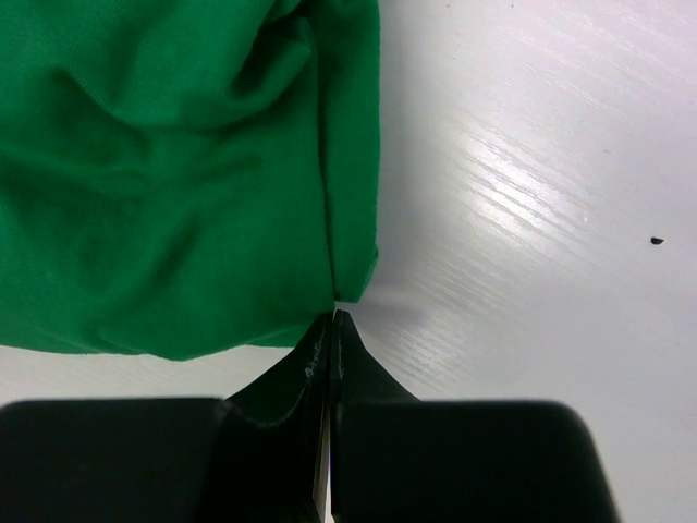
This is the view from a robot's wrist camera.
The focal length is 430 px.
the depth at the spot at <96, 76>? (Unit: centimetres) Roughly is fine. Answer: Roughly 11 cm from the viewpoint.
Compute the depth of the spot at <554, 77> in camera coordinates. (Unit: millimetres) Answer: Roughly 127 mm.
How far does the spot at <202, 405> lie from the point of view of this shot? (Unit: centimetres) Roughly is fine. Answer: About 3 cm.
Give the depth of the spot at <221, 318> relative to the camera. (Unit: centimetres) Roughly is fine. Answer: Maybe 13 cm.
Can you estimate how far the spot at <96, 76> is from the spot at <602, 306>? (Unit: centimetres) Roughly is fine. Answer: Around 17 cm.
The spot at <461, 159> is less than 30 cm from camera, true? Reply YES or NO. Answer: YES.
